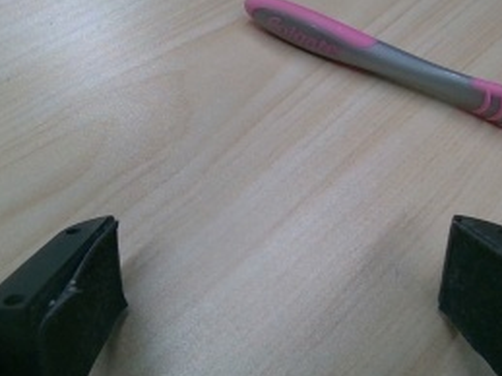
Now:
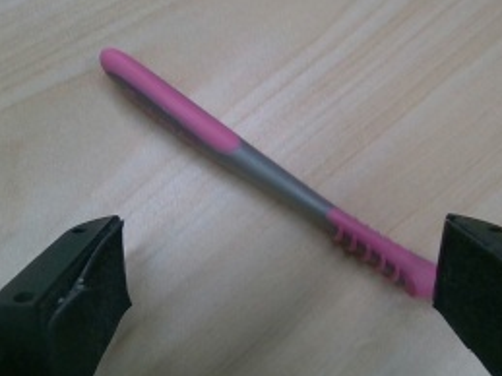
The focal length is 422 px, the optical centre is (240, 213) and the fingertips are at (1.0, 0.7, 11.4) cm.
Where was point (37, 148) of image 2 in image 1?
[199, 73]
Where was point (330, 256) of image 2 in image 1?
[479, 131]
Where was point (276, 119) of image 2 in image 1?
[397, 40]
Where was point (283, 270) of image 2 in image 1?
[437, 145]
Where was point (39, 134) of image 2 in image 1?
[199, 65]
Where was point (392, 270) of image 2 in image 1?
out of view
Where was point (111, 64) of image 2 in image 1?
[256, 3]
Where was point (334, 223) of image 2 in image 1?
[481, 90]
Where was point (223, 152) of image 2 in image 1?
[363, 48]
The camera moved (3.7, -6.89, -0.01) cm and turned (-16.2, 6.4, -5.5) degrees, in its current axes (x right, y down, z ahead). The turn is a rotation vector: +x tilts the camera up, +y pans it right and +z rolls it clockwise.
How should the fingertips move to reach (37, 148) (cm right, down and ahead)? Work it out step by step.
Match in image 1: (199, 73)
Lens distortion: small
Corrected for the turn = (199, 73) rotated by (16.2, -6.4, 5.5) degrees = (163, -88)
Shift in y = -88 - 148 = -236 px
Pixels from centre = -88 - 213 = -301 px
Depth = (focal length * move down - pixels from centre * move ahead) / shift = (422 * (-6.89) - (-301) * (-0.01)) / (-236) = (-2907.58 - 3.01) / (-236) = -2910.59 / (-236) = 12.3 cm
Right of the camera = (x - centre x) * depth / focal length = (37 - 240) * 12.3 / 422 = -5.9 cm
Down from the camera = (y - centre y) * depth / focal length = (148 - 213) * 12.3 / 422 = -1.9 cm
From the fingertips = (right, down, depth) - fingertips = (-5.9, -1.9, 12.3) - (1.0, 0.7, 11.4) = (-6.9, -2.6, 0.9) cm
Would the fingertips close on that exact spot? no
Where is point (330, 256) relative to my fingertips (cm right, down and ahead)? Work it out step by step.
Match in image 1: (479, 131)
Lens distortion: small
Corrected for the turn = (479, 131) rotated by (16.2, -6.4, 5.5) degrees = (451, 29)
Shift in y = 29 - 256 = -227 px
Pixels from centre = 29 - 213 = -184 px
Depth = (focal length * move down - pixels from centre * move ahead) / shift = (422 * (-6.89) - (-184) * (-0.01)) / (-227) = (-2907.58 - 1.84) / (-227) = -2909.42 / (-227) = 12.8 cm
Right of the camera = (x - centre x) * depth / focal length = (330 - 240) * 12.8 / 422 = 2.7 cm
Down from the camera = (y - centre y) * depth / focal length = (256 - 213) * 12.8 / 422 = 1.3 cm
From the fingertips = (right, down, depth) - fingertips = (2.7, 1.3, 12.8) - (1.0, 0.7, 11.4) = (1.7, 0.6, 1.4) cm
Would the fingertips close on that exact spot? maybe
